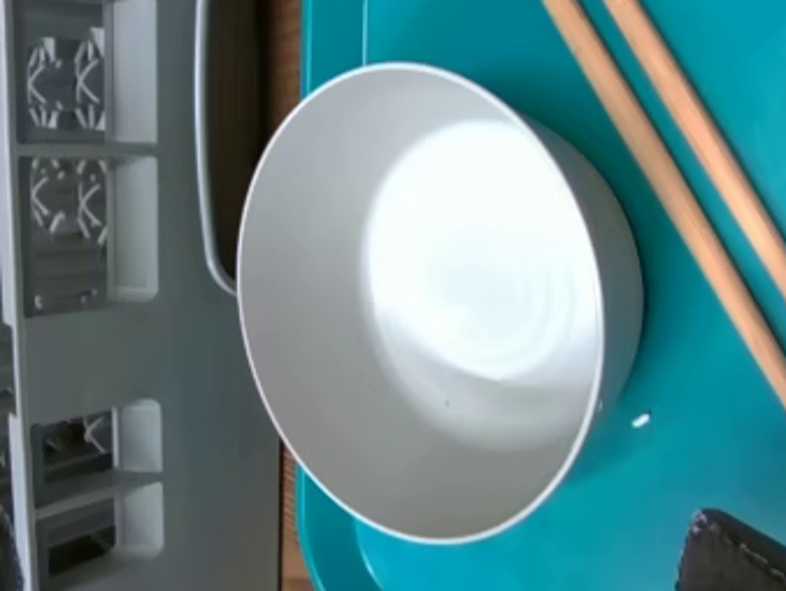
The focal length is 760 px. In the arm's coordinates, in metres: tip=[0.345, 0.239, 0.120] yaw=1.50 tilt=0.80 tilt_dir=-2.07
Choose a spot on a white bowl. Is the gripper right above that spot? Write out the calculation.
White bowl: pixel (440, 266)
Where the gripper would land: (694, 366)
Offset right in the picture: about -0.077 m
Offset up in the picture: about 0.018 m
Picture right, in the arm's axes = (cos(yaw), sin(yaw)) = (cos(1.50), sin(1.50)) = (0.071, 0.997)
Picture up, in the arm's axes = (-sin(yaw), cos(yaw)) = (-0.997, 0.071)
Move = offset right * picture right + offset up * picture up = -0.077 * (0.071, 0.997) + 0.018 * (-0.997, 0.071) = (-0.023, -0.075) m
New position = tip + move = (0.345, 0.239) + (-0.023, -0.075) = (0.322, 0.164) m
Distance to move = sqrt((-0.023)^2 + (-0.075)^2) = 0.078 m
Lined up (within 0.02 m)? 0.078 >= 0.02, so no
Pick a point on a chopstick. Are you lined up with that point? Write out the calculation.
Chopstick: pixel (608, 80)
Where the gripper would land: (694, 366)
Offset right in the picture: about -0.024 m
Offset up in the picture: about 0.070 m
Picture right, in the arm's axes = (cos(yaw), sin(yaw)) = (cos(1.50), sin(1.50)) = (0.071, 0.997)
Picture up, in the arm's axes = (-sin(yaw), cos(yaw)) = (-0.997, 0.071)
Move = offset right * picture right + offset up * picture up = -0.024 * (0.071, 0.997) + 0.070 * (-0.997, 0.071) = (-0.071, -0.019) m
New position = tip + move = (0.345, 0.239) + (-0.071, -0.019) = (0.274, 0.220) m
Distance to move = sqrt((-0.071)^2 + (-0.019)^2) = 0.073 m
Lined up (within 0.02 m)? 0.073 >= 0.02, so no
